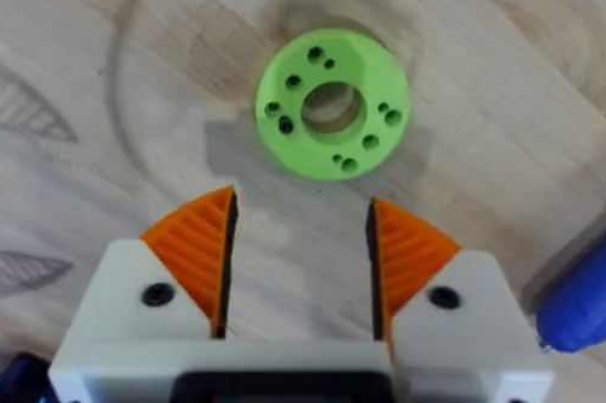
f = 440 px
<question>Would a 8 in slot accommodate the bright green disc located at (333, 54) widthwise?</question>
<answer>Yep</answer>
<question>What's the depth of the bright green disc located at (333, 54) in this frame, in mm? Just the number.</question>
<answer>236</answer>
